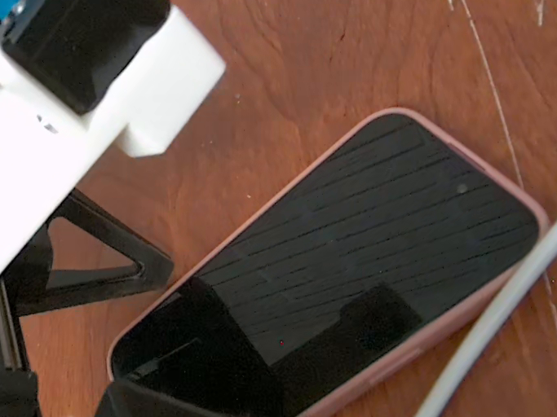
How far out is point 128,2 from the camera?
0.124 metres

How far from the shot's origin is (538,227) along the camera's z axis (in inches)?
8.01

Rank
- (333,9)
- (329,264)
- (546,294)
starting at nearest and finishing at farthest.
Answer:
(546,294), (329,264), (333,9)

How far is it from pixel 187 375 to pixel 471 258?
105 mm

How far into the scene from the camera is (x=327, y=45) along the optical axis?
10.86 inches

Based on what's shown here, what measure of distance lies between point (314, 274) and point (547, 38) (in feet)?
0.342

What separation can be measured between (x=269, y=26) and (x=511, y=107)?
11.9 cm

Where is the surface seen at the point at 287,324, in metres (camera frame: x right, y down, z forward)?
(0.001, 0.041, 0.218)

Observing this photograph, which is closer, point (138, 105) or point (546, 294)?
point (138, 105)

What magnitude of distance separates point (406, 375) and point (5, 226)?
0.447 ft

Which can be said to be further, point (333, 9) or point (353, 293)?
point (333, 9)

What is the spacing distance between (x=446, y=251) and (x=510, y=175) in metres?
0.030

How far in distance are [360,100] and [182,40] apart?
0.441 ft

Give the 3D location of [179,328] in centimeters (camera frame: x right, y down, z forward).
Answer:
(-4.2, 4.8, 23.4)

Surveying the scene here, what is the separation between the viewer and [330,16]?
283mm

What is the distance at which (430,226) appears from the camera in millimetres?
216

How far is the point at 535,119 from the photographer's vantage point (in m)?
0.223

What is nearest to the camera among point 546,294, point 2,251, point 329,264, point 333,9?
point 2,251

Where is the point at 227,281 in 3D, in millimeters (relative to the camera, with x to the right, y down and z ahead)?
(-22, 28, 237)

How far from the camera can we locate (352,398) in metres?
0.200

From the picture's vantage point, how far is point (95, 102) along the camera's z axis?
12.8 cm

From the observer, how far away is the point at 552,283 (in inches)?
7.77
